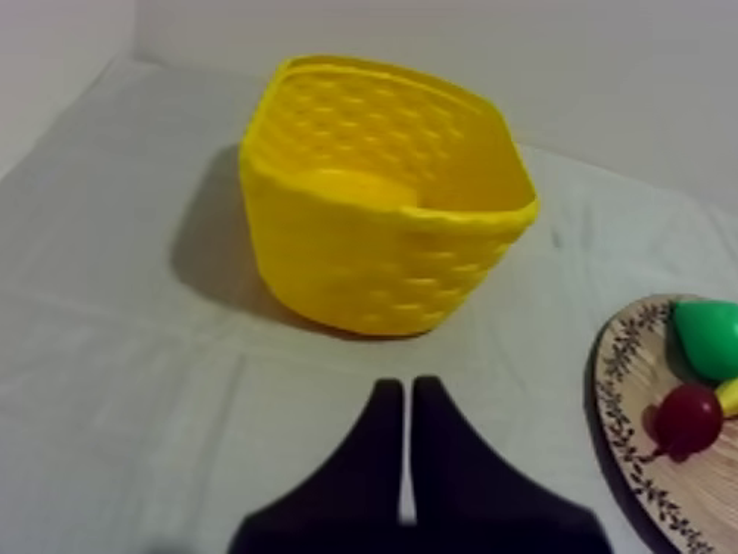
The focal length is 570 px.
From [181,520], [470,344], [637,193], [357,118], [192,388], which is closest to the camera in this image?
[181,520]

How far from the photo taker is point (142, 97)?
1.928 ft

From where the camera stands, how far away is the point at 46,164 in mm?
462

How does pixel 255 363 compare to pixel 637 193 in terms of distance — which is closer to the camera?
pixel 255 363

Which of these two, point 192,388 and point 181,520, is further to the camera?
point 192,388

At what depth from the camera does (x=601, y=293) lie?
1.584ft

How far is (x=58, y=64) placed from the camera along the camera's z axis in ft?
1.655

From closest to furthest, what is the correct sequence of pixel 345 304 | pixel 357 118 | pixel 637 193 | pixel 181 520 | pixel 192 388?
pixel 181 520
pixel 192 388
pixel 345 304
pixel 357 118
pixel 637 193

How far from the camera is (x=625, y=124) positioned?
0.667m

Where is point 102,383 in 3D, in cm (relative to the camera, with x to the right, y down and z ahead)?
(-16.1, 6.4, 31.2)

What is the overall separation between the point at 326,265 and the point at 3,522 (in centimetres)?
23.7

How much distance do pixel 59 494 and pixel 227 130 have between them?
1.343 ft

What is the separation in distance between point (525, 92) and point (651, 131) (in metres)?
0.183

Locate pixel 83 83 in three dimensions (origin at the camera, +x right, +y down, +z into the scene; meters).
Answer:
(-0.331, -0.223, 0.571)

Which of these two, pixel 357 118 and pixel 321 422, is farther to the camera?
pixel 357 118

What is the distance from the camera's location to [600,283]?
1.626ft

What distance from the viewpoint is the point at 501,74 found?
0.650m

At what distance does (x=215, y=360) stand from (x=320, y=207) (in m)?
0.120

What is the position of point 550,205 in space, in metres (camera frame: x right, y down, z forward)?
(0.193, -0.077, 0.585)

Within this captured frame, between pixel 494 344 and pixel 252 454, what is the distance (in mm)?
195

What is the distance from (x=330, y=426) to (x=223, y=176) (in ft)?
0.894

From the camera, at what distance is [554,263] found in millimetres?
503

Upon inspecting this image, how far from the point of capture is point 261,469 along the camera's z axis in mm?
295
